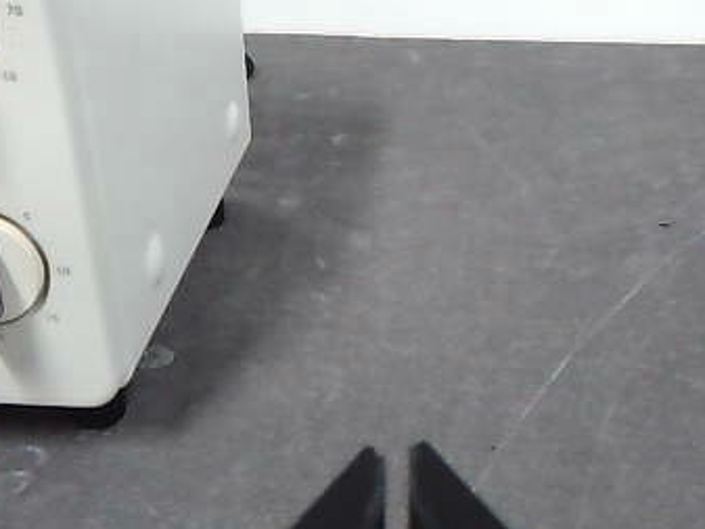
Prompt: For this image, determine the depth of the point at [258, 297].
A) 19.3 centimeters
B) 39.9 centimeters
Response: B

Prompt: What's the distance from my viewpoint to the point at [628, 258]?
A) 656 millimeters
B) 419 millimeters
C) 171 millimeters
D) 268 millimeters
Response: B

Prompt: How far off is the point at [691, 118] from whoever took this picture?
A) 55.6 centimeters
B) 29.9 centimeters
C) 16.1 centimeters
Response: A

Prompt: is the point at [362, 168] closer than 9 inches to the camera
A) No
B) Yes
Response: A

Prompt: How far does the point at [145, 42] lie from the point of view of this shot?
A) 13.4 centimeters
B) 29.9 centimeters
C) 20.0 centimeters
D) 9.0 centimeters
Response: B

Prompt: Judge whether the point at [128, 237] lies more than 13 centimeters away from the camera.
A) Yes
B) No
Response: A

